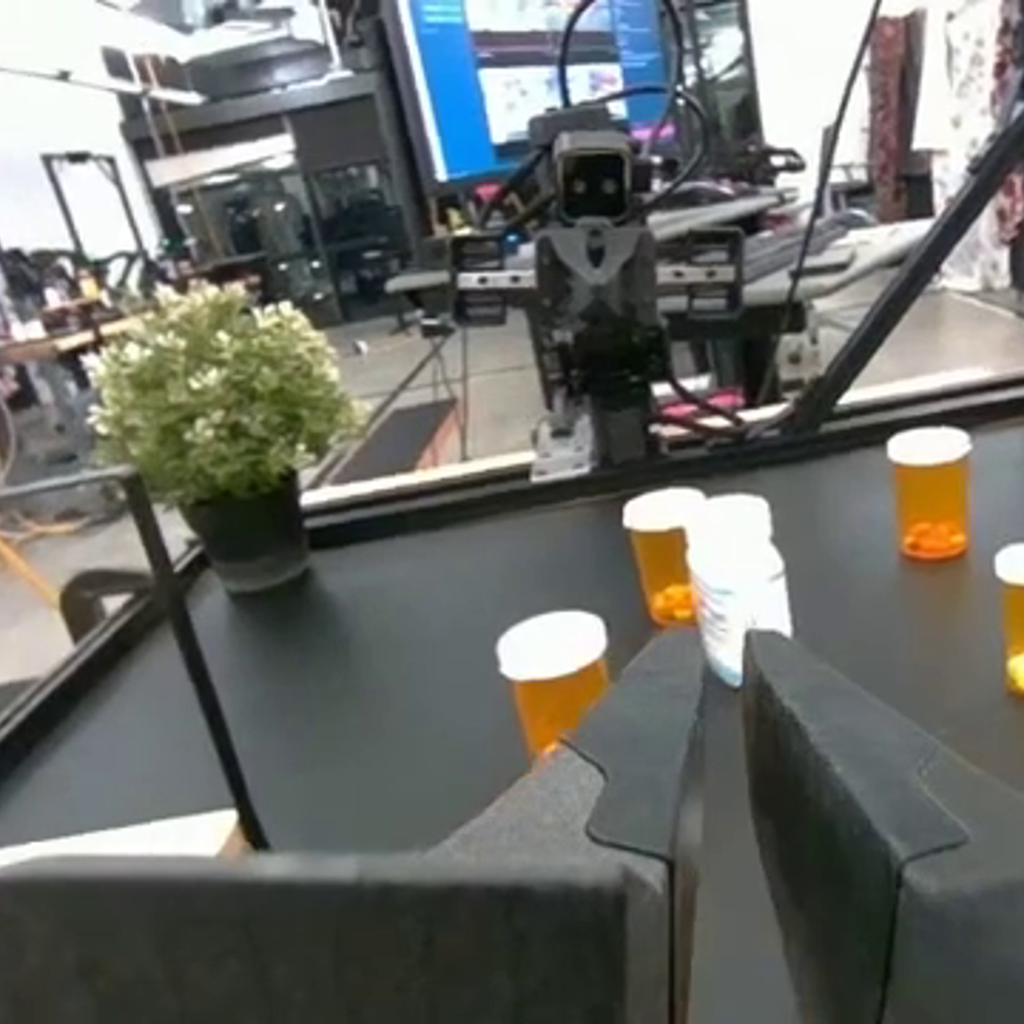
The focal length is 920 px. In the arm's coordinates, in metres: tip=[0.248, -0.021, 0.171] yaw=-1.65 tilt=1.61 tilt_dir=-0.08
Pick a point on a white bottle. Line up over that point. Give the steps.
White bottle: pixel (740, 570)
Spot straight below the gripper: below the image
Error right in the image ≈ 0.019 m
Error up in the image ≈ 0.302 m
Image right, in the arm's axes = (cos(yaw), sin(yaw)) = (cos(-1.65), sin(-1.65)) = (-0.079, -0.997)
Image up, in the arm's axes = (-sin(yaw), cos(yaw)) = (0.997, -0.079)
Move = error right × image right + error up × image up = 0.019 × (-0.079, -0.997) + 0.302 × (0.997, -0.079) = (0.300, -0.043) m
New position = tip + move = (0.248, -0.021) + (0.300, -0.043) = (0.548, -0.064) m
Distance to move = √(0.300² + (-0.043)²) = 0.303 m
Lined up to begin with (within 0.02 m)? 0.303 ≥ 0.02, so no
